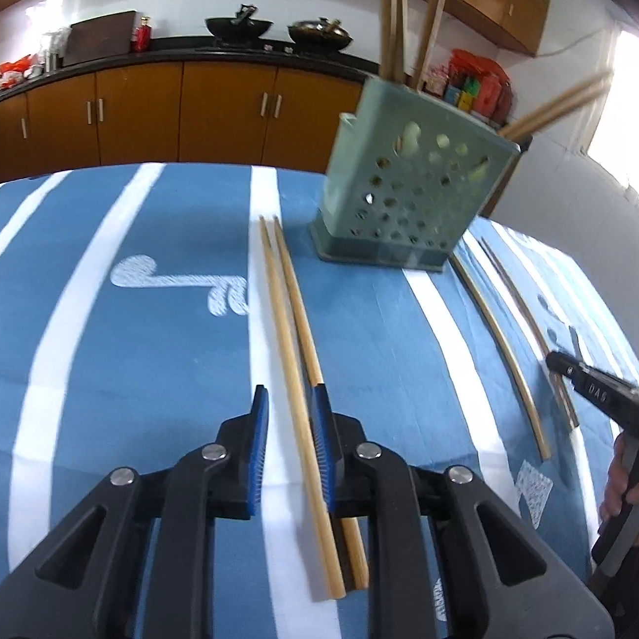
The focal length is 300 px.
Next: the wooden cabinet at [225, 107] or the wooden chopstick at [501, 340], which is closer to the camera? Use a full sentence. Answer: Of the wooden cabinet at [225, 107] and the wooden chopstick at [501, 340], the one in front from the camera's view is the wooden chopstick.
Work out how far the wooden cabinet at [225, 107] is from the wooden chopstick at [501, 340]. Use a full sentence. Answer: In the real scene, the wooden cabinet at [225, 107] and the wooden chopstick at [501, 340] are separated by 129.4cm, point to point.
